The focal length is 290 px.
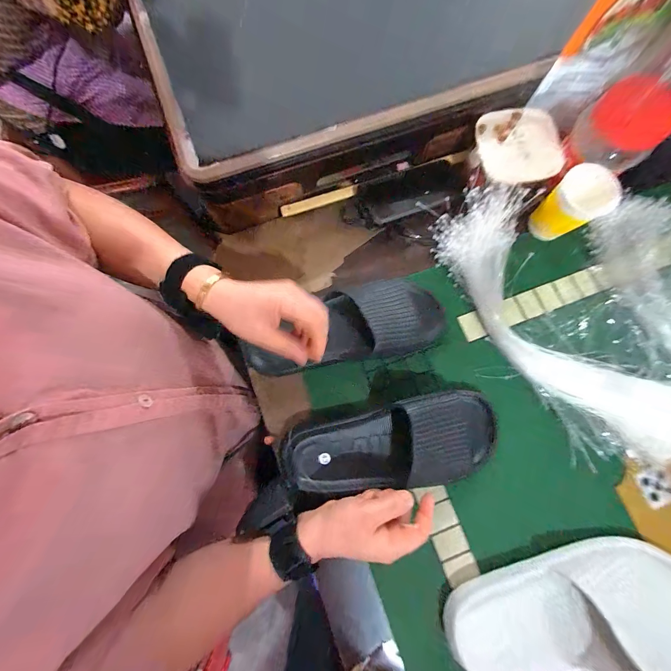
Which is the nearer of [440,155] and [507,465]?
[507,465]

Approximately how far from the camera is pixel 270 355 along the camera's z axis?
1.275ft

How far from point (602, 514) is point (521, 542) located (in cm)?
11.2

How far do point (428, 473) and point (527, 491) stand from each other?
0.133 metres

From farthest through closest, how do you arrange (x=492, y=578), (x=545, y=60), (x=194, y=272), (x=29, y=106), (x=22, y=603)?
1. (x=29, y=106)
2. (x=545, y=60)
3. (x=492, y=578)
4. (x=194, y=272)
5. (x=22, y=603)

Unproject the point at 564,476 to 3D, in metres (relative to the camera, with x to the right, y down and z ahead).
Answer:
(0.293, 0.181, 0.375)

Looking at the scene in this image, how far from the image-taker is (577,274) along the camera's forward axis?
0.432 m

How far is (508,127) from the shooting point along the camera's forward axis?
41.2cm

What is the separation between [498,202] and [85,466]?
490 millimetres

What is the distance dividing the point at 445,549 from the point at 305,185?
51.8cm

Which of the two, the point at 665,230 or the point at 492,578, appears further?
the point at 665,230

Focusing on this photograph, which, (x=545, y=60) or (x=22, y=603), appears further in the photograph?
(x=545, y=60)

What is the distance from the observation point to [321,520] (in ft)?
1.028

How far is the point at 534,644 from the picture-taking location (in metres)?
0.308

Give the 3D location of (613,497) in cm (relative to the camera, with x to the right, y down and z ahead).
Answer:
(35.3, 20.5, 37.2)

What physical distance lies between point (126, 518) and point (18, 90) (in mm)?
818

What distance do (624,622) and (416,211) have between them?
51.5cm

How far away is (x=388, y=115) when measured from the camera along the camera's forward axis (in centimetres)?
37.0

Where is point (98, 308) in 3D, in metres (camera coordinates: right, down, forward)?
(-0.191, -0.022, 0.237)

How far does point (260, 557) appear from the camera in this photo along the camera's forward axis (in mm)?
358

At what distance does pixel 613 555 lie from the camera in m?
0.337

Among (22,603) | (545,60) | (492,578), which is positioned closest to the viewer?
(22,603)

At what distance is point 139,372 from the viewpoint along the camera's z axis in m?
0.243
